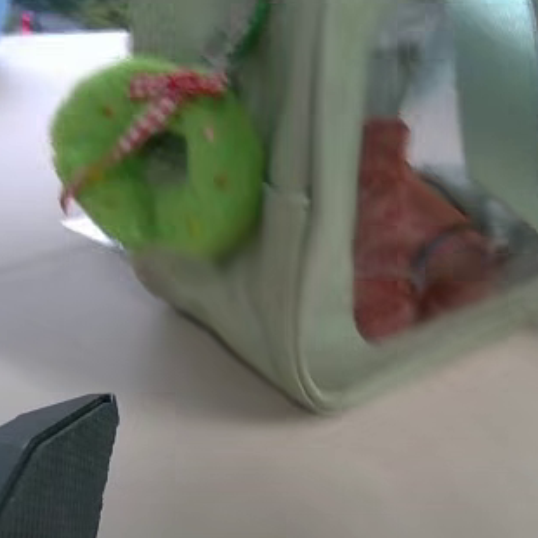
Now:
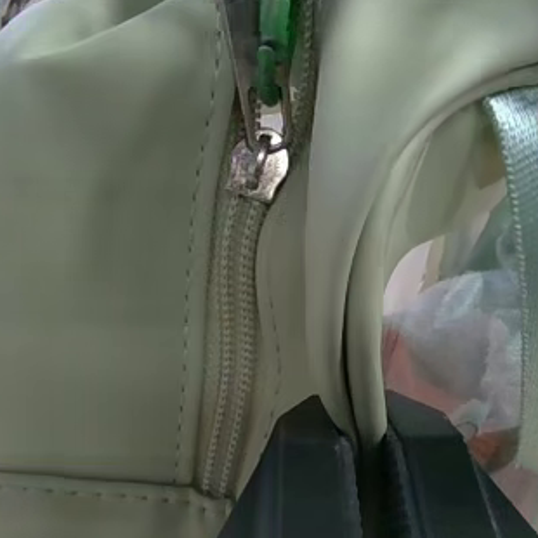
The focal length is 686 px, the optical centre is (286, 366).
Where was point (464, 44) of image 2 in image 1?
out of view
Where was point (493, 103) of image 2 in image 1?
out of view
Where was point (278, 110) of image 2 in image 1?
out of view
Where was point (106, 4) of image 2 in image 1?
out of view
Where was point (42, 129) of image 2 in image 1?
out of view
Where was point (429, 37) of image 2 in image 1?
out of view
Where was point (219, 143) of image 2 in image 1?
out of view
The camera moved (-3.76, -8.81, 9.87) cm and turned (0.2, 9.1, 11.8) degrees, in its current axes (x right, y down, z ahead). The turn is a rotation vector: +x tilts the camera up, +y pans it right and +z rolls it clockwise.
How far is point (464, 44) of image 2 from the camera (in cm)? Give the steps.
Match in image 1: out of view, so can't triangulate
Estimated depth ≈ 8.8 cm
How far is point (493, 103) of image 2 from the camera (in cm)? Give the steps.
Match in image 1: out of view, so can't triangulate
Estimated depth ≈ 9.2 cm
